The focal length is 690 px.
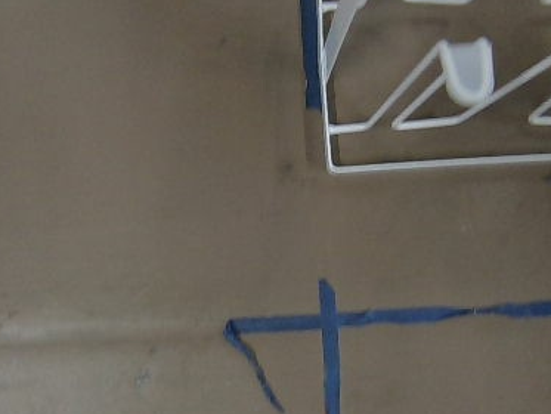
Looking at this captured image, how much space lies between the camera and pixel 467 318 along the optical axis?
430 millimetres

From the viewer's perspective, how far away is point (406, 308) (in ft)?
1.41

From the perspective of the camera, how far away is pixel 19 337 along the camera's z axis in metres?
0.42

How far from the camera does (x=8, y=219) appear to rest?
0.42 meters

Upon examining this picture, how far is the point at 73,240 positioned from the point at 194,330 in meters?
0.10

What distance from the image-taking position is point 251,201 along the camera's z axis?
432 mm

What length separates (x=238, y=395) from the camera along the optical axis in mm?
419

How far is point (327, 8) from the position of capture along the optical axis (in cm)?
44.4

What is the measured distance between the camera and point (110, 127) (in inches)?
17.08

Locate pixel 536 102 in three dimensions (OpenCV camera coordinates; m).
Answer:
(0.165, -0.066, 0.445)

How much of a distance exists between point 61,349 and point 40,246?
0.216 feet

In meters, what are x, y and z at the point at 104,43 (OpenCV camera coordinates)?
(-0.109, -0.104, 0.440)

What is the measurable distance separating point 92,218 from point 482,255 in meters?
0.24

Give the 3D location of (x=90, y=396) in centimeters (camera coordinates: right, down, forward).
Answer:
(-11.4, 11.7, 41.6)

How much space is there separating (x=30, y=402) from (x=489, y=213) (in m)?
0.31

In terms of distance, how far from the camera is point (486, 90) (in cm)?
27.7

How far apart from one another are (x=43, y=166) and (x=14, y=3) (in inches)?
4.19

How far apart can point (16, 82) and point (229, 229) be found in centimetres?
16.4
